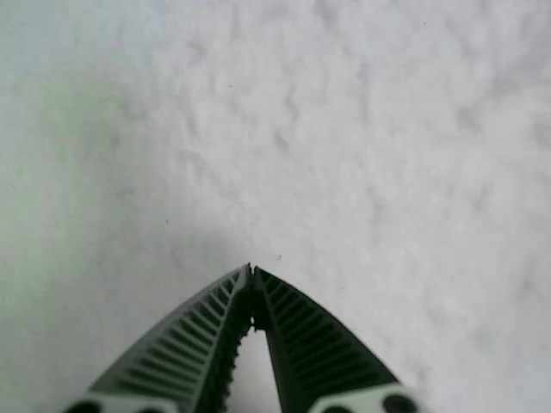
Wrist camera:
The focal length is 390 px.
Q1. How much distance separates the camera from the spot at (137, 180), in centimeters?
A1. 15.1 cm

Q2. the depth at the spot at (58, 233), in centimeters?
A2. 15.7 cm

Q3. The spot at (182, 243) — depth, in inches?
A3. 5.8 in

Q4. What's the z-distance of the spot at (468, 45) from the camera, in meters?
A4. 0.130 m

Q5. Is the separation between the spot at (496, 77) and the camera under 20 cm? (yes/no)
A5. Yes

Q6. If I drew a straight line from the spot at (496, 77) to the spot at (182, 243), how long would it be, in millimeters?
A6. 123 mm

